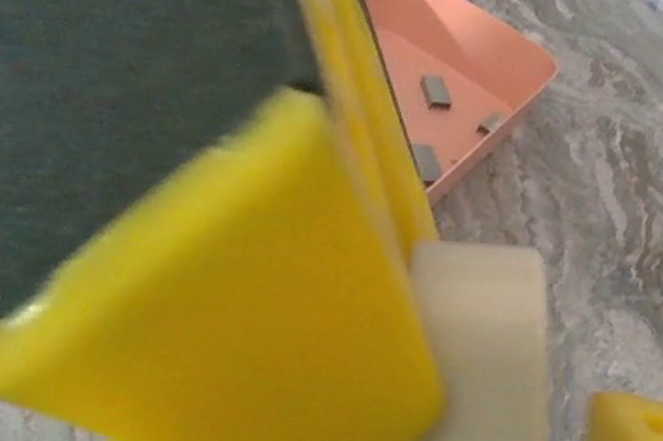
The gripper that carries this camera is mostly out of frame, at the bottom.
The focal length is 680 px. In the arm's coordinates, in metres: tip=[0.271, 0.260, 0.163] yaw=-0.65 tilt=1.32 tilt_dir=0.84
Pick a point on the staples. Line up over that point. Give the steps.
Staples: at (436, 86)
Spot straight below the gripper: (430, 429)
Error right in the image ≈ 0.047 m
Error up in the image ≈ 0.290 m
Image right, in the arm's axes = (cos(yaw), sin(yaw)) = (cos(-0.65), sin(-0.65)) = (0.796, -0.605)
Image up, in the arm's axes = (-sin(yaw), cos(yaw)) = (0.605, 0.796)
Move = error right * image right + error up * image up = 0.047 * (0.796, -0.605) + 0.290 * (0.605, 0.796) = (0.213, 0.202) m
Goal = tip + move = (0.271, 0.260) + (0.213, 0.202) = (0.484, 0.462) m
Distance to move = sqrt(0.213^2 + 0.202^2) = 0.294 m
Lined up before the move (within 0.02 m)? 0.294 >= 0.02, so no
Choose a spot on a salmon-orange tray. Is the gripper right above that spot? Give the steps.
Salmon-orange tray: at (388, 11)
Spot straight below the gripper: (430, 429)
Error right in the image ≈ 0.013 m (measured parallel to the ground, though from here the point appears left of the landing spot)
Error up in the image ≈ 0.348 m
Image right, in the arm's axes = (cos(yaw), sin(yaw)) = (cos(-0.65), sin(-0.65)) = (0.796, -0.605)
Image up, in the arm's axes = (-sin(yaw), cos(yaw)) = (0.605, 0.796)
Move = error right * image right + error up * image up = 0.013 * (0.796, -0.605) + 0.348 * (0.605, 0.796) = (0.221, 0.269) m
Goal = tip + move = (0.271, 0.260) + (0.221, 0.269) = (0.492, 0.529) m
Distance to move = sqrt(0.221^2 + 0.269^2) = 0.348 m
Lined up (within 0.02 m)? 0.348 >= 0.02, so no
